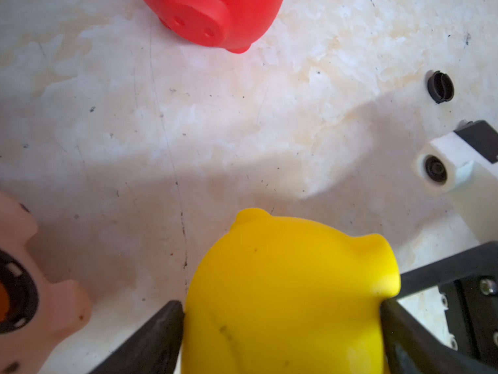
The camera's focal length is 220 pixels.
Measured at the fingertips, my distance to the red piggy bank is 15 centimetres.
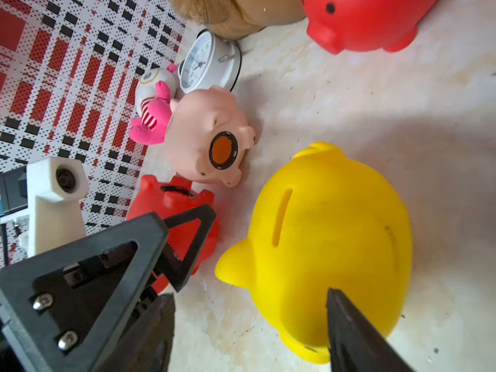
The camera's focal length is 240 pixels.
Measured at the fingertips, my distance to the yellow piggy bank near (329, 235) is 5 centimetres.
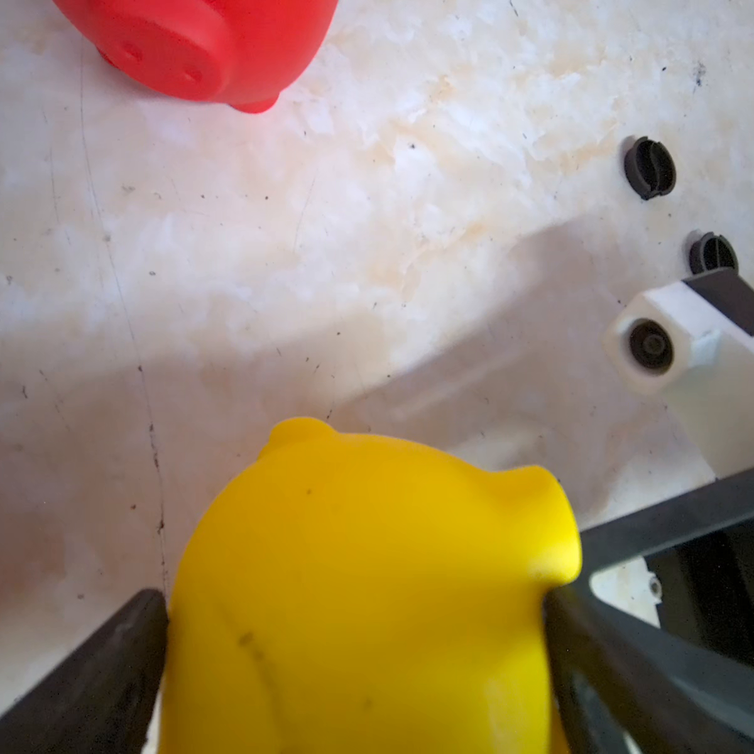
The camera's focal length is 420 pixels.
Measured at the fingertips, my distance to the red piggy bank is 14 centimetres.
